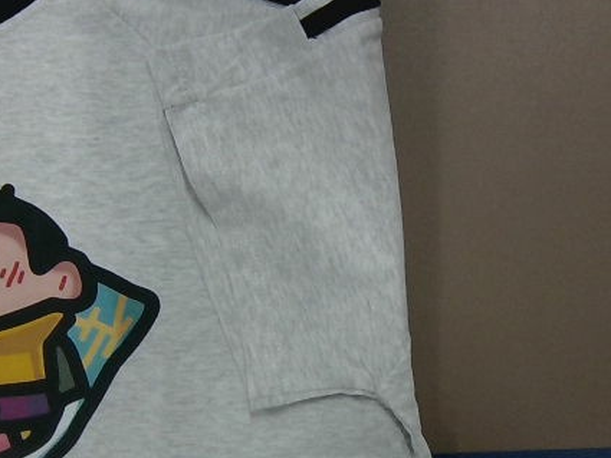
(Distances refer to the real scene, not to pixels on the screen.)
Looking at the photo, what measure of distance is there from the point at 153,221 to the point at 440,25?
193 mm

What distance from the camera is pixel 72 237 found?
38.7 centimetres

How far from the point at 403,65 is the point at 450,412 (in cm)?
19.1

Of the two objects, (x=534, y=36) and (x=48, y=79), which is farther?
(x=48, y=79)

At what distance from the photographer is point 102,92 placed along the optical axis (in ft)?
1.28

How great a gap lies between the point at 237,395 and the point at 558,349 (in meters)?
0.17

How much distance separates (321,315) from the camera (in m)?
0.35

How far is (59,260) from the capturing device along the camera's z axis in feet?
1.27

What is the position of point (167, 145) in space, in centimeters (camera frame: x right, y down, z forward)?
(-7.7, -4.7, 38.2)

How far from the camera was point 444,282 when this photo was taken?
0.35 metres

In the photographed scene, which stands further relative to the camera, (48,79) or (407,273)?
(48,79)

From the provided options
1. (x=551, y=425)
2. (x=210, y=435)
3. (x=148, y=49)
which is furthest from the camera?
(x=148, y=49)

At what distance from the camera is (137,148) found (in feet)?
1.26

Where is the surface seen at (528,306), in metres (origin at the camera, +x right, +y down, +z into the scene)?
(0.118, 0.041, 0.344)

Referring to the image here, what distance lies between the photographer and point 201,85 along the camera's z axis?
0.38 m

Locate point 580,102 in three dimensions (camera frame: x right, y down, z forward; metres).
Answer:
(0.147, -0.068, 0.349)

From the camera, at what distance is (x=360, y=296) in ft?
1.14

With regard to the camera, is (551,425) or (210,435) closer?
(551,425)

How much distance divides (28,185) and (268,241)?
144mm

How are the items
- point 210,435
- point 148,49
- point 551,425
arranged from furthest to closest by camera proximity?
point 148,49
point 210,435
point 551,425

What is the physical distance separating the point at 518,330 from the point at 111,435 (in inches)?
9.02

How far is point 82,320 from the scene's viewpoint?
1.252 ft

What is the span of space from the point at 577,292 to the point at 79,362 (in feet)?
0.90
